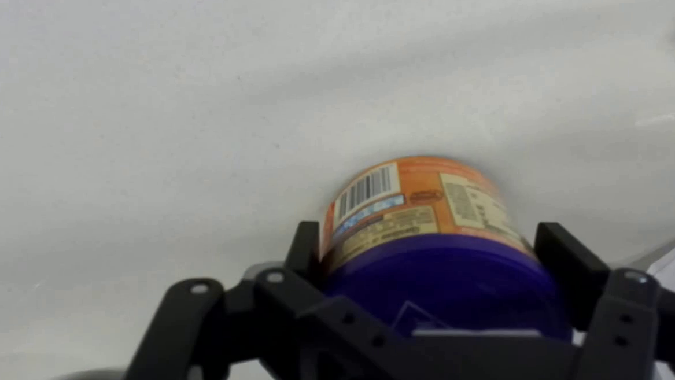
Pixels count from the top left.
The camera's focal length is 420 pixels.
Prompt: Find the real distance, not the image one, between the spot at (415, 142) and the spot at (602, 54). I need it in meters. Number only.
Response: 0.073

Prompt: Let me know the depth of the spot at (135, 126). I need it in meters. Number only.
Response: 0.167

Prompt: Guess how far the spot at (602, 54) is from the lens. I need it in meters. Number only.
Response: 0.152

Prompt: how far apart the spot at (43, 106) and the spot at (135, 126)
I need it in meters. Number only.
Response: 0.034

Prompt: Estimate the true distance between the spot at (282, 74) and the spot at (365, 96). I need it in meters. Number only.
Response: 0.032

Prompt: Depth reading at the spot at (103, 123), in meters? Number only.
Response: 0.166

